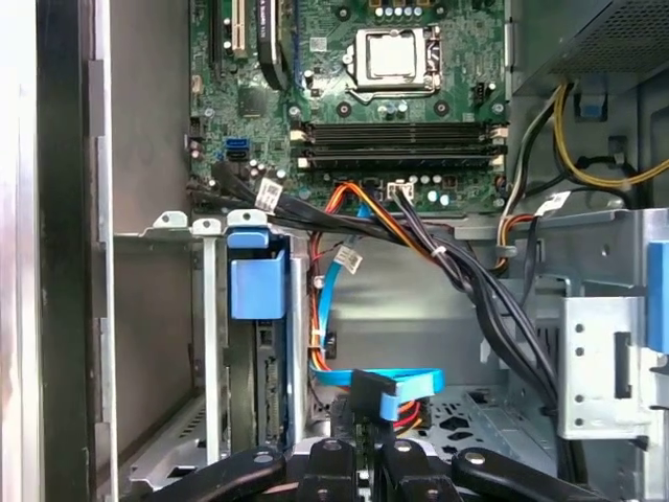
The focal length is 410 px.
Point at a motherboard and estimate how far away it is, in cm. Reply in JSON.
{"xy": [379, 94], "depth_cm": 31.9}
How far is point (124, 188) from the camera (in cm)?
22.7
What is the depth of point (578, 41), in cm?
24.3
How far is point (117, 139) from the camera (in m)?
0.220
